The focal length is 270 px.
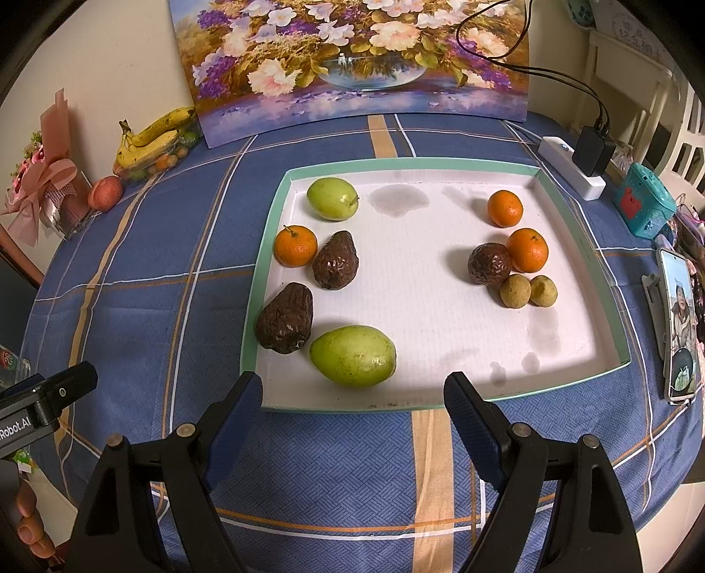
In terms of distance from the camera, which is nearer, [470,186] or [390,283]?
[390,283]

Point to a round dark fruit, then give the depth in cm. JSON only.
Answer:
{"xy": [488, 263], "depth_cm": 17.2}

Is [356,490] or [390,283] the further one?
[390,283]

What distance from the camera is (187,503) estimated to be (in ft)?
0.135

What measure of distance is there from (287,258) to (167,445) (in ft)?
0.559

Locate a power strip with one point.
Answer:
(571, 172)

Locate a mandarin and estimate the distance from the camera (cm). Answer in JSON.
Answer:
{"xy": [295, 246], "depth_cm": 20.6}

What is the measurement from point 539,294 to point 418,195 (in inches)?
5.99

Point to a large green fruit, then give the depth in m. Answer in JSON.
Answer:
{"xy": [353, 356], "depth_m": 0.151}

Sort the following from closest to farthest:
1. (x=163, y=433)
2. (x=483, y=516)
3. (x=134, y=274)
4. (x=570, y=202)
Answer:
(x=483, y=516), (x=163, y=433), (x=570, y=202), (x=134, y=274)

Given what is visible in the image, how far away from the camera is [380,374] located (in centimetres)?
15.1

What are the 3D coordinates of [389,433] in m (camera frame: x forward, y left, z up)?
(0.159, -0.024, -0.085)

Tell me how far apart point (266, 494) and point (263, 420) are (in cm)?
5.5

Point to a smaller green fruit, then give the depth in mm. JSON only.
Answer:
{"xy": [332, 199], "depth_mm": 220}

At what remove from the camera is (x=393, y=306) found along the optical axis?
0.655 feet

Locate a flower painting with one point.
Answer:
[353, 66]

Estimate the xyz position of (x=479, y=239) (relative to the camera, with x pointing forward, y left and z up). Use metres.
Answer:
(0.219, -0.115, 0.057)

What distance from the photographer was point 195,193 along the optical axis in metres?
0.314

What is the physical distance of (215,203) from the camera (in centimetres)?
29.1

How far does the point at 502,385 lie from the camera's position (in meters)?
0.162

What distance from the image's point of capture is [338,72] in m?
0.306

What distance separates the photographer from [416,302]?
199 millimetres

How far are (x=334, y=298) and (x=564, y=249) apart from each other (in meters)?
0.232
